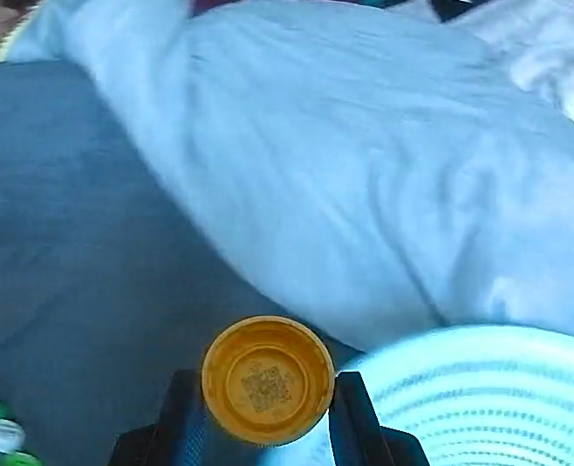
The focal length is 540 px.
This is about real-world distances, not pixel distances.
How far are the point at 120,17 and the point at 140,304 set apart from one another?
616 millimetres

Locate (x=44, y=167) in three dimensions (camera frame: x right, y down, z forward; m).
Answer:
(-0.381, -0.106, 0.783)

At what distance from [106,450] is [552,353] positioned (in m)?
0.372

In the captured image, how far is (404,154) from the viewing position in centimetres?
68.6

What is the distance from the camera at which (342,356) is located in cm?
53.3

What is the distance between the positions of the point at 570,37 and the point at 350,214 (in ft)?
2.838

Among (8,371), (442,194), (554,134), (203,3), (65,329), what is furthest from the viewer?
(203,3)

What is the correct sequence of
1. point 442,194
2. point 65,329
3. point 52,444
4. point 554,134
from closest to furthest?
point 52,444 → point 65,329 → point 442,194 → point 554,134

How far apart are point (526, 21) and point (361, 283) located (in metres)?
0.985

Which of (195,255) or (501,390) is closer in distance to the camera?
(501,390)

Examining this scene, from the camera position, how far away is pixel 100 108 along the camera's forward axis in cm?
98.1

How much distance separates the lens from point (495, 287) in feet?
1.483

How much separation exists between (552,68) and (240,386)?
1.100 m

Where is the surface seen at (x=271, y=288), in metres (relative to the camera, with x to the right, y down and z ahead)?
(-0.017, 0.061, 0.586)

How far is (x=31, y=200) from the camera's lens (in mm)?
701

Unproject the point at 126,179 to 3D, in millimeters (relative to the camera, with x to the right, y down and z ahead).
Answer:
(-237, -81, 771)

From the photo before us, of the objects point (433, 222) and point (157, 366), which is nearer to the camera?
point (157, 366)

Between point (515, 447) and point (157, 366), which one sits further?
point (157, 366)

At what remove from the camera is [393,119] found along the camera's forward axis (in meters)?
0.795

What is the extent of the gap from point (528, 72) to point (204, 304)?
0.865 metres

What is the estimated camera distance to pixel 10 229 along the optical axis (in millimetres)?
642

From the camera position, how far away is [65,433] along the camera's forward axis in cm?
40.9

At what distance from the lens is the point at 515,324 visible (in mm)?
434
